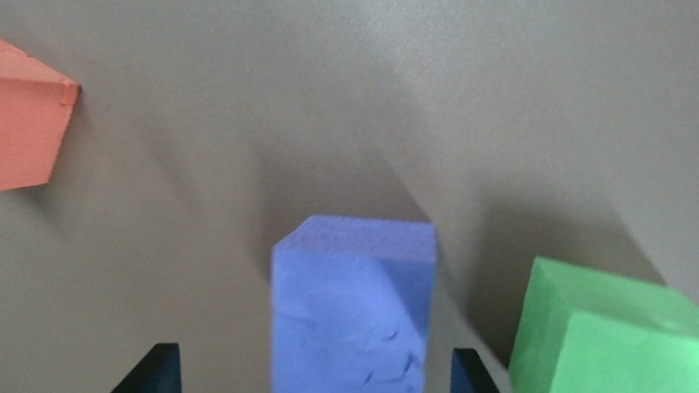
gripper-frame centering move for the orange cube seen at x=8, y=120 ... 14 centimeters to the left and 9 centimeters up
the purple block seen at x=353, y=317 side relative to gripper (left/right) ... right
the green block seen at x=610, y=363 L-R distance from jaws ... 10 centimeters to the right
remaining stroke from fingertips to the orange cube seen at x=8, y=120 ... 5 centimeters
